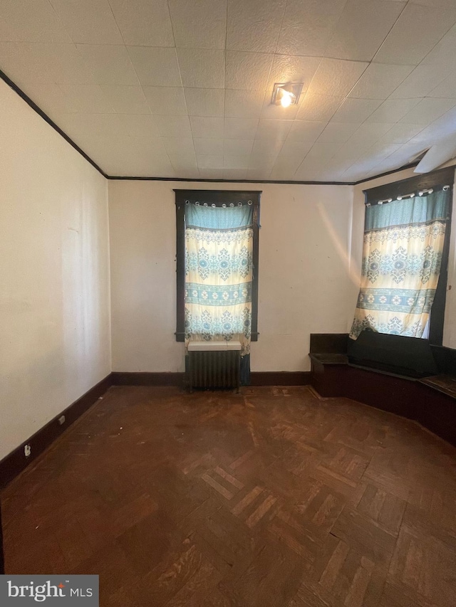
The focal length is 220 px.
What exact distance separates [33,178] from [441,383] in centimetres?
401

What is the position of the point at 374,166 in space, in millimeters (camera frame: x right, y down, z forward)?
(1700, -1588, 2521)

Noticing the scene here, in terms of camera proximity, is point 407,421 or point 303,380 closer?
point 407,421

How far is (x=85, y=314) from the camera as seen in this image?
7.87 ft

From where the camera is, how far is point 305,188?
114 inches

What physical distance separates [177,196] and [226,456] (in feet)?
9.57

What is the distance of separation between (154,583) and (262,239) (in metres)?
2.99

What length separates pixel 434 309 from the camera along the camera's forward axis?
2359 millimetres

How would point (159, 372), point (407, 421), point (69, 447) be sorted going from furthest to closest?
1. point (159, 372)
2. point (407, 421)
3. point (69, 447)

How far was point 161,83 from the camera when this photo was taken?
4.89ft

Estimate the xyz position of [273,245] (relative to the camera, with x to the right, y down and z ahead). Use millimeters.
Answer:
(612, -781, 2939)

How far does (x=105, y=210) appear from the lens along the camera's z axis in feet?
9.15

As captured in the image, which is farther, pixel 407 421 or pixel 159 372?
pixel 159 372

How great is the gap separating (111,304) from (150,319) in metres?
0.55

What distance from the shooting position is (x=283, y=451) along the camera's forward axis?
1795 mm

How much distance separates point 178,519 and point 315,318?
255 centimetres

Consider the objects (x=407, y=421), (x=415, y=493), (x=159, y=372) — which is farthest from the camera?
(x=159, y=372)

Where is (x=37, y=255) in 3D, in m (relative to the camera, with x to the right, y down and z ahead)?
(-1.52, -0.39, 1.74)

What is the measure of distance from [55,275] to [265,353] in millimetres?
2504

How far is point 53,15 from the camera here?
1113 millimetres

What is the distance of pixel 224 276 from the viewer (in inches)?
114

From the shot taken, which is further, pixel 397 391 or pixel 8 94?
pixel 397 391

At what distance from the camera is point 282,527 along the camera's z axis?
1.21 meters
